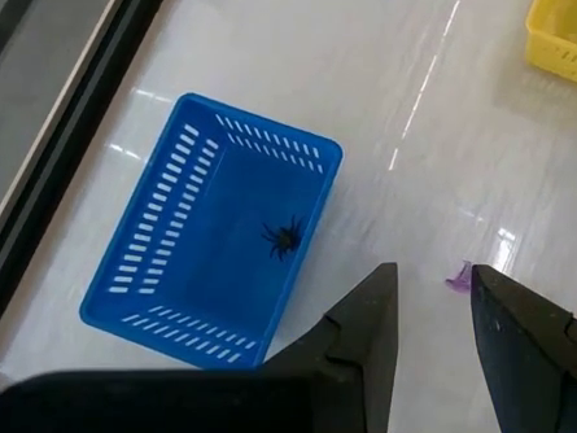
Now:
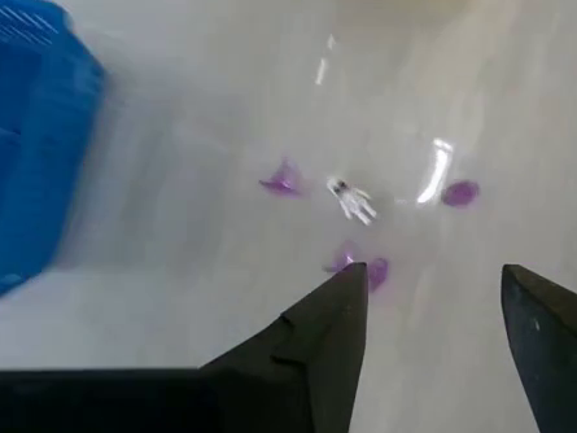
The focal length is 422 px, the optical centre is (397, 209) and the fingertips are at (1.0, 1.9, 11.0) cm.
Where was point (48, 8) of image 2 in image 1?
[327, 144]
